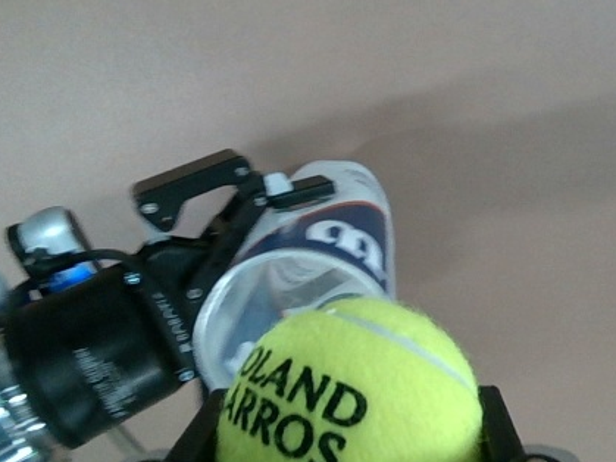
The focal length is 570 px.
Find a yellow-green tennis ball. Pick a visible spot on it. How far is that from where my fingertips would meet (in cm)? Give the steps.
Where the fingertips would meet: pixel (355, 409), depth ≈ 16.4 cm
Yellow-green tennis ball: pixel (349, 436), depth ≈ 11.3 cm
Ahead = object depth - fingertip depth = 11.3 - 16.4 = -5.1 cm
Right of the fingertips ≈ 0.2 cm
Down from the fingertips ≈ -1.3 cm
Total distance = √(ahead² + right² + down²) = √((-5.1)² + 0.2² + (-1.3)²) = 5.3 cm
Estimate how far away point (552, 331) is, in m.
0.476
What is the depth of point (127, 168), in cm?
47.5
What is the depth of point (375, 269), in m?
0.266
